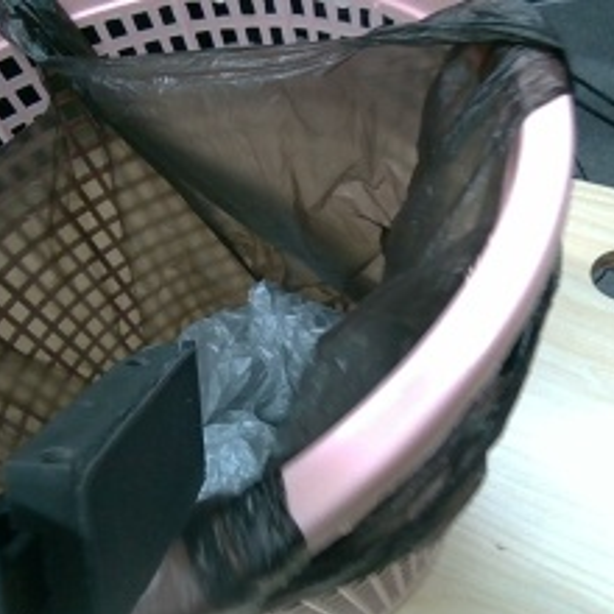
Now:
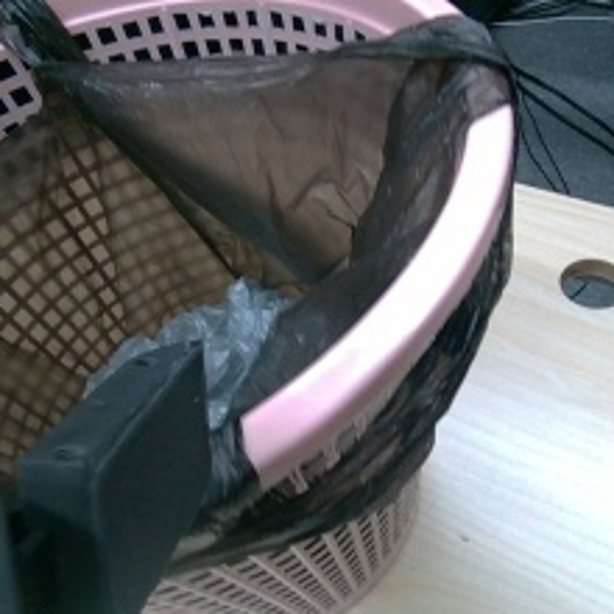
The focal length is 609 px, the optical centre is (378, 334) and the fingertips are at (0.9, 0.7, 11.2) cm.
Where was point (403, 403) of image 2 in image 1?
[458, 429]
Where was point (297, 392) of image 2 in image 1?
[348, 436]
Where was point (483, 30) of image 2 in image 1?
[531, 10]
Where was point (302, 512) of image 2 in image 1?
[347, 556]
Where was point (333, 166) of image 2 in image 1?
[361, 162]
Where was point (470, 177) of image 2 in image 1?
[529, 176]
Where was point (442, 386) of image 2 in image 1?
[495, 408]
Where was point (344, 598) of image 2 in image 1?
out of view
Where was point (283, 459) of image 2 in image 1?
[334, 517]
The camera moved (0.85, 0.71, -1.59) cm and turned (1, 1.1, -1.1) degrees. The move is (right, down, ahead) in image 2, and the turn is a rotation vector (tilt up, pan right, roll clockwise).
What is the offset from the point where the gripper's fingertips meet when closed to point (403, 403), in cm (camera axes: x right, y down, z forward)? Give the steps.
Same point in image 1: (458, 429)
Lens distortion: small
Corrected for the turn = (458, 429) rotated by (-1, -1.1, 1.1) degrees = (444, 441)
Shift in x = 444 − 403 = 41 px
Pixels from centre = 444 − 378 = 66 px
Depth = (focal length × move right − pixels from centre × move ahead) ÷ shift = (609 × 0.85 − 66 × (-1.59)) ÷ 41 = (517.65 − (-104.94)) ÷ 41 = 622.59 ÷ 41 = 15.2 cm
Right of the camera = (x − centre x) × depth ÷ focal length = (403 − 378) × 15.2 ÷ 609 = 0.6 cm
Down from the camera = (y − centre y) × depth ÷ focal length = (403 − 334) × 15.2 ÷ 609 = 1.7 cm
Offset = (right, down, depth) − fingertips = (0.6, 1.7, 15.2) − (0.9, 0.7, 11.2) = (-0.3, 1.0, 4.0) cm
Between the fingers? no
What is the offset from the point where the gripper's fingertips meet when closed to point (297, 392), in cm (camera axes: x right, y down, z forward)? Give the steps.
Same point in image 1: (348, 436)
Lens distortion: small
Corrected for the turn = (348, 436) rotated by (-1, -1.1, 1.1) degrees = (334, 446)
Shift in y = 446 − 392 = 54 px
Pixels from centre = 446 − 334 = 112 px
Depth = (focal length × move down − pixels from centre × move ahead) ÷ shift = (609 × 0.71 − 112 × (-1.59)) ÷ 54 = (432.39 − (-178.08)) ÷ 54 = 610.47 ÷ 54 = 11.3 cm
Right of the camera = (x − centre x) × depth ÷ focal length = (297 − 378) × 11.3 ÷ 609 = -1.5 cm
Down from the camera = (y − centre y) × depth ÷ focal length = (392 − 334) × 11.3 ÷ 609 = 1.1 cm
Offset = (right, down, depth) − fingertips = (-1.5, 1.1, 11.3) − (0.9, 0.7, 11.2) = (-2.4, 0.4, 0.1) cm
Between the fingers? maybe
